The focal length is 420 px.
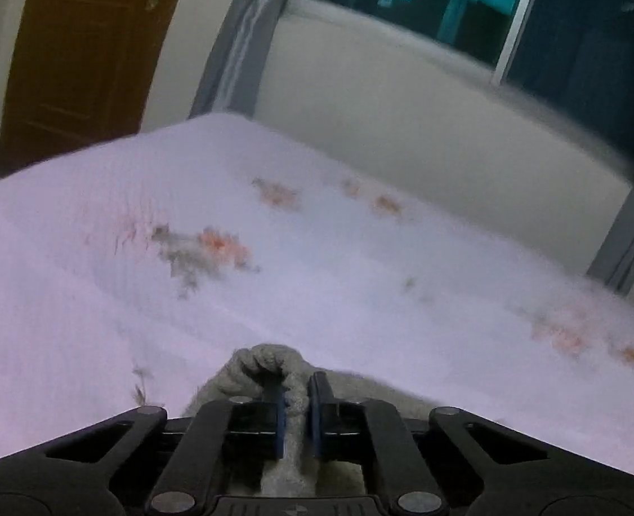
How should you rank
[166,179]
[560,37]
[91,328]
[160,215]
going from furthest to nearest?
[560,37] → [166,179] → [160,215] → [91,328]

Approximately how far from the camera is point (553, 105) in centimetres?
147.1

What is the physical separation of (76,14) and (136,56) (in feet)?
1.317

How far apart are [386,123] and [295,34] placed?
19.04 inches

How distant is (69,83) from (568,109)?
211.1 cm

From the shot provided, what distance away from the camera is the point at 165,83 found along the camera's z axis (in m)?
1.472

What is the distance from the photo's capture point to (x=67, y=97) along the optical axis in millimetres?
1505

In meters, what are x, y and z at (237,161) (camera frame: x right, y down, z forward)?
(-0.131, -0.162, 0.680)

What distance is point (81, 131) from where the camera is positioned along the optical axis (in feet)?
5.090

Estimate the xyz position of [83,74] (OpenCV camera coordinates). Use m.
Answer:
(-0.971, -0.796, 1.468)

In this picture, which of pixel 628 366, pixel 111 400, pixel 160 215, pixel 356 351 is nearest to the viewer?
pixel 111 400

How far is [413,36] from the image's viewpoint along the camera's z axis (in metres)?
1.432

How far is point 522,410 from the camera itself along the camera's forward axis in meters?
0.349

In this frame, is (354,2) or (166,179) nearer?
(166,179)

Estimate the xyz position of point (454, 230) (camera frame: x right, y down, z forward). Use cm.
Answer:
(30.0, -6.2, 88.7)

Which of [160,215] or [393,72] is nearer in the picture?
[160,215]

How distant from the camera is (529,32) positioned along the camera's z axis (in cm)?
139.3

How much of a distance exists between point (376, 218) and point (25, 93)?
70.28 inches

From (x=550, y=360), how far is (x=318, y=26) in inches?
55.67

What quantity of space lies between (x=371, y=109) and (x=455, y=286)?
43.40 inches

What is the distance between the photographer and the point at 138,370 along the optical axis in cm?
22.6

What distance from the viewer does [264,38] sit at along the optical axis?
134.4 centimetres

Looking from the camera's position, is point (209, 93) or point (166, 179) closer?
point (166, 179)
